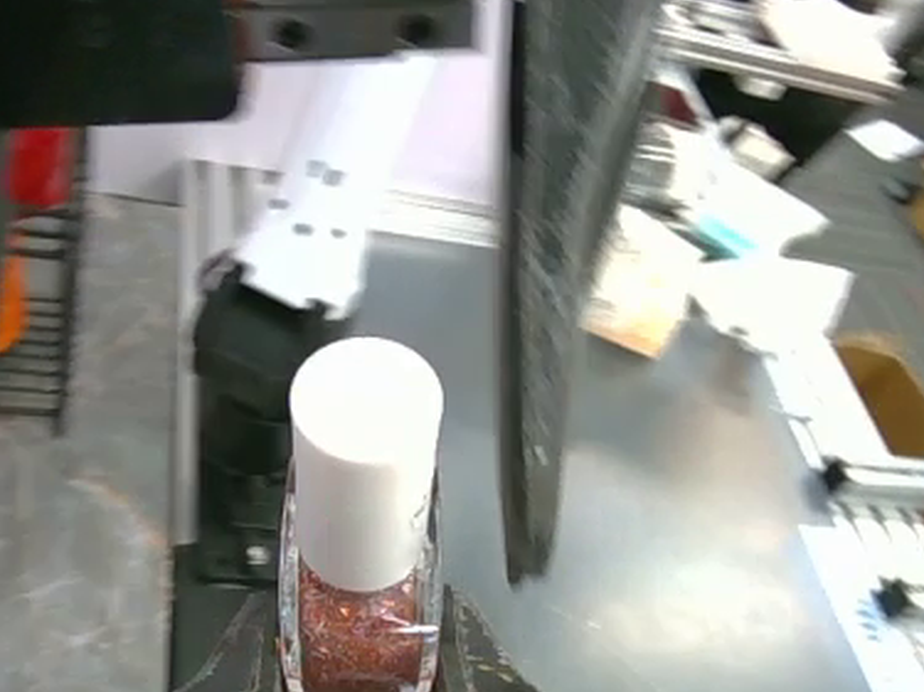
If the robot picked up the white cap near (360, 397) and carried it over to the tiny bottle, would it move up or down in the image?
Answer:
Down
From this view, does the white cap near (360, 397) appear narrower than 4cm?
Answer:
Yes
